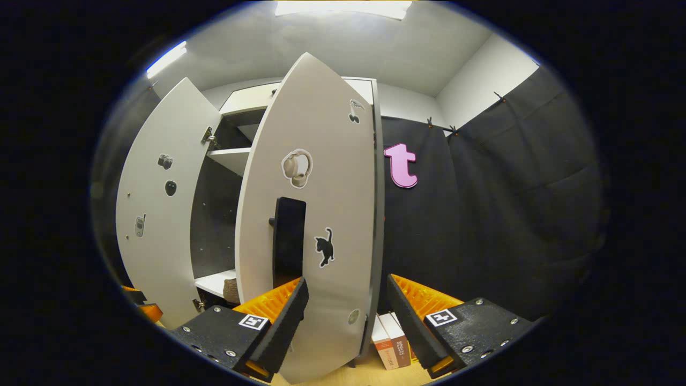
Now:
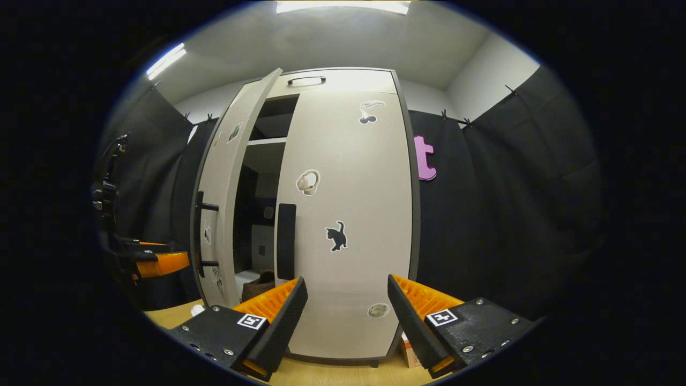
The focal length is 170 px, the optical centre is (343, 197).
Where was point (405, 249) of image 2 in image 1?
[369, 254]
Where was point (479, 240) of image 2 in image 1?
[460, 247]
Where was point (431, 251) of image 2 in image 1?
[410, 257]
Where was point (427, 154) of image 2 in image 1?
[409, 162]
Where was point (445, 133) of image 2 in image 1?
[429, 141]
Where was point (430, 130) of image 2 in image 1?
[413, 138]
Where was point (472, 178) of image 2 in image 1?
[454, 186]
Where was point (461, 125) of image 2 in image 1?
[446, 133]
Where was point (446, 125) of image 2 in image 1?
[431, 133]
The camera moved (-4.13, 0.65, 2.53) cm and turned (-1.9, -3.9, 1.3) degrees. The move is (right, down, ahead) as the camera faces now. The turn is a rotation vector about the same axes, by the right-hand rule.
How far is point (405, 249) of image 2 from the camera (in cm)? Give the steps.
Match in image 1: (369, 254)
Lens distortion: too large to triangulate
Depth by eye: about 29.4 cm
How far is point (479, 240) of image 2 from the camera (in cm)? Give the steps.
Match in image 1: (460, 247)
Lens distortion: too large to triangulate
Depth by eye: about 68.7 cm
